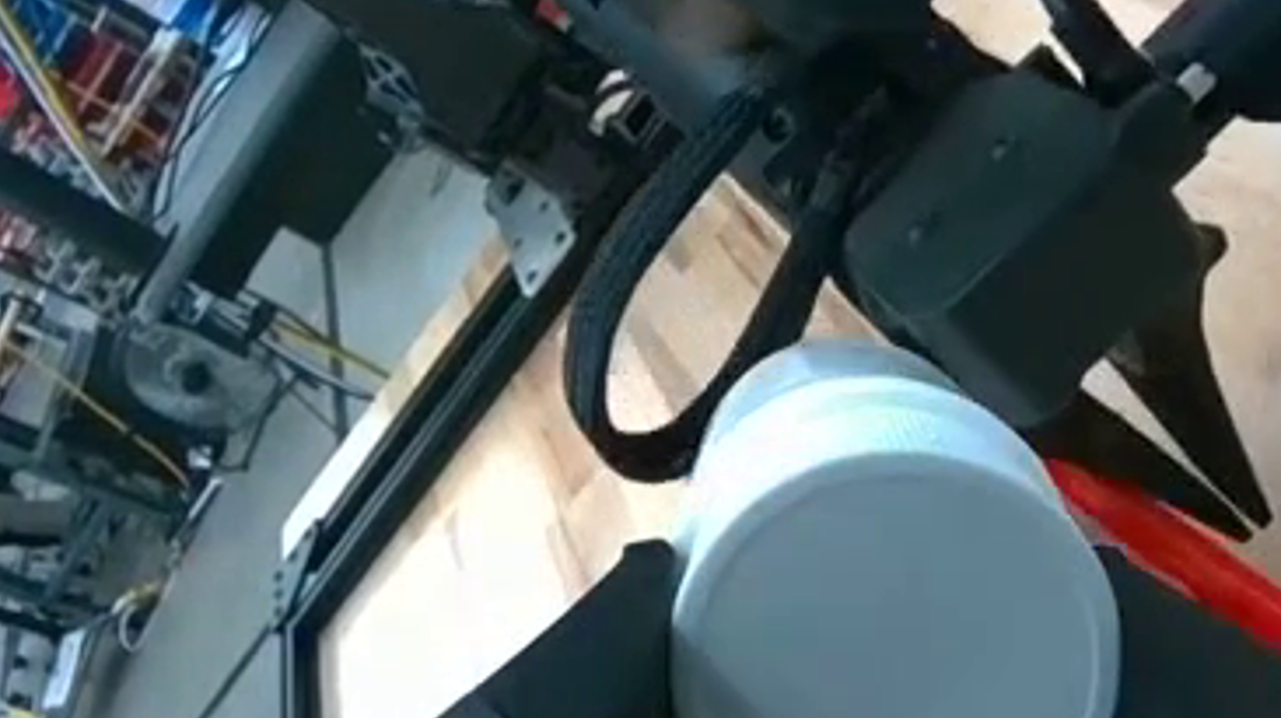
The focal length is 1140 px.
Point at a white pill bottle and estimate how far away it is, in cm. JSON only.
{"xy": [887, 618], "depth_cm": 8.8}
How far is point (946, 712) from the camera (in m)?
0.09
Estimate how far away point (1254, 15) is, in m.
0.23
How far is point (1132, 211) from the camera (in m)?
0.18
